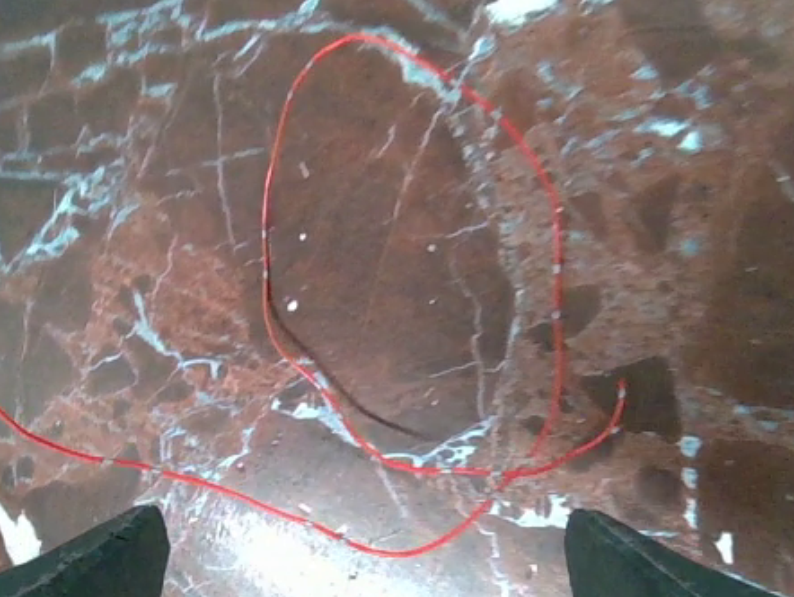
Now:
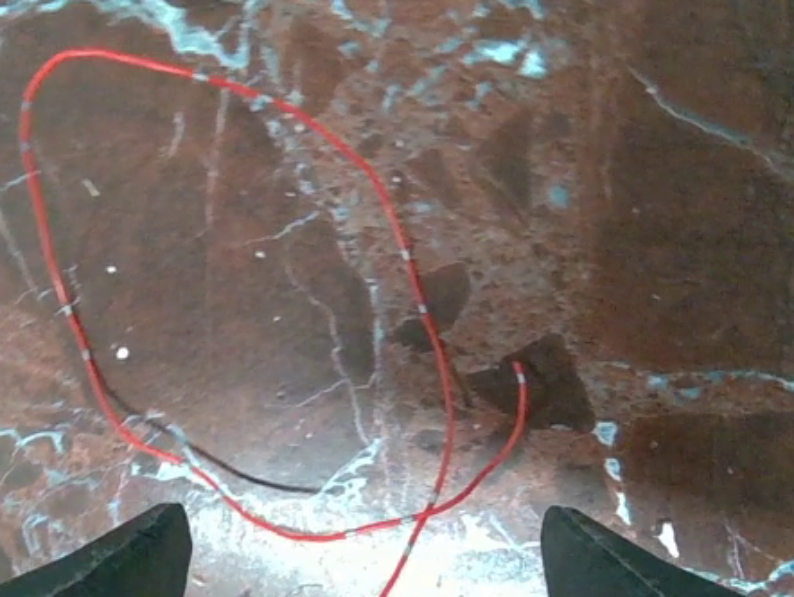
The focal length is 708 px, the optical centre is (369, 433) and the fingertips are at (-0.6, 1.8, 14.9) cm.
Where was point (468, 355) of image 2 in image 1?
[586, 360]
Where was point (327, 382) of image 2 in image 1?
[461, 361]
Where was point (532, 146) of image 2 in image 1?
[676, 204]
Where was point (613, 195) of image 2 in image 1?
[735, 253]
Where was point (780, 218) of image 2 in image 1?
out of view
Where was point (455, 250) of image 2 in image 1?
[595, 274]
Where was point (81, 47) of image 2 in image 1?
[326, 63]
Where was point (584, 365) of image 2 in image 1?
[682, 386]
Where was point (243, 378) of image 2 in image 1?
[390, 345]
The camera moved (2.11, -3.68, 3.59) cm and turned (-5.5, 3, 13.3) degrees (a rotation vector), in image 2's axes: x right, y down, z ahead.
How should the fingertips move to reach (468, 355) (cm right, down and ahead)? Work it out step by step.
Same point in image 1: (586, 360)
Lens distortion: small
Corrected for the turn = (586, 360) rotated by (5.5, -3, -13.3) degrees = (519, 248)
Disparity in y = 248 - 355 = -107 px
Pixels from centre = 248 - 433 = -185 px
Depth = (focal length * move down - pixels from centre * move ahead) / disparity = (708 * (-3.68) - (-185) * 3.59) / (-107) = (-2605.44 - (-664.15)) / (-107) = -1941.29 / (-107) = 18.1 cm
Right of the camera = (x - centre x) * depth / focal length = (468 - 369) * 18.1 / 708 = 2.5 cm
Down from the camera = (y - centre y) * depth / focal length = (355 - 433) * 18.1 / 708 = -2.0 cm
From the fingertips = (right, down, depth) - fingertips = (2.5, -2.0, 18.1) - (-0.6, 1.8, 14.9) = (3.1, -3.8, 3.2) cm
Between the fingers? no
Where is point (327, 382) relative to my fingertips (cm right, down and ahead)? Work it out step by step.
Same point in image 1: (461, 361)
Lens distortion: small
Corrected for the turn = (461, 361) rotated by (5.5, -3, -13.3) degrees = (398, 277)
Disparity in y = 277 - 382 = -105 px
Pixels from centre = 277 - 433 = -156 px
Depth = (focal length * move down - pixels from centre * move ahead) / disparity = (708 * (-3.68) - (-156) * 3.59) / (-105) = (-2605.44 - (-560.04)) / (-105) = -2045.4 / (-105) = 19.5 cm
Right of the camera = (x - centre x) * depth / focal length = (327 - 369) * 19.5 / 708 = -1.2 cm
Down from the camera = (y - centre y) * depth / focal length = (382 - 433) * 19.5 / 708 = -1.4 cm
From the fingertips = (right, down, depth) - fingertips = (-1.2, -1.4, 19.5) - (-0.6, 1.8, 14.9) = (-0.6, -3.2, 4.6) cm
Between the fingers? no
